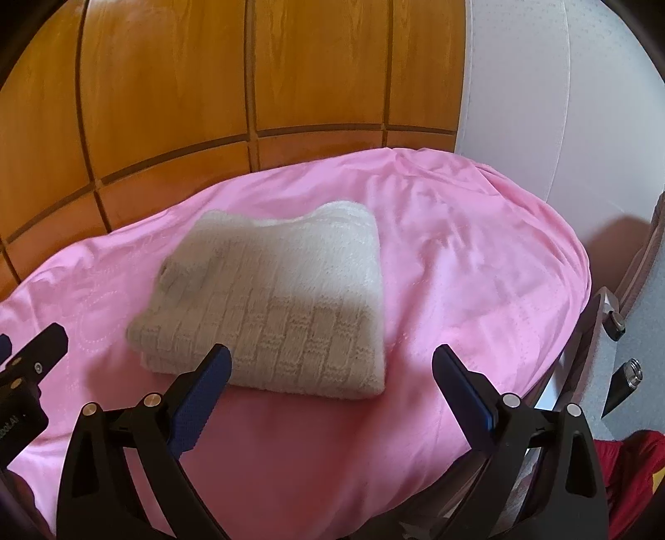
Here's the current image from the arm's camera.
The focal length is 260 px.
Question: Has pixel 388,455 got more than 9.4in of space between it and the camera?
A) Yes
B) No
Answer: B

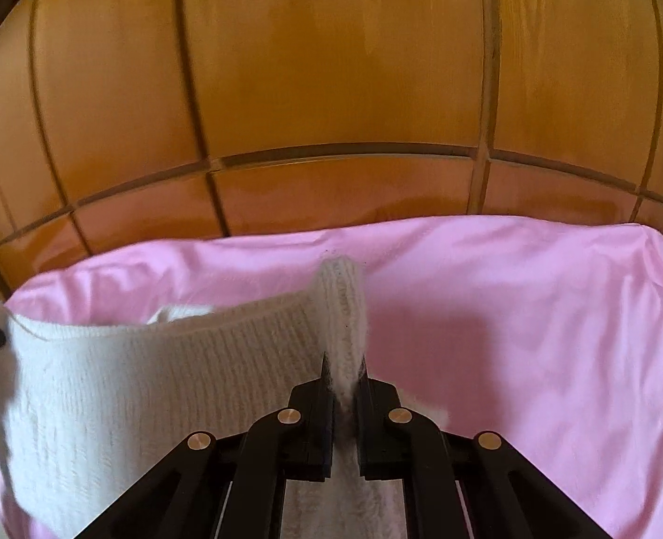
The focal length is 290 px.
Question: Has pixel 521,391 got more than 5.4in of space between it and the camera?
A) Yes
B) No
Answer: A

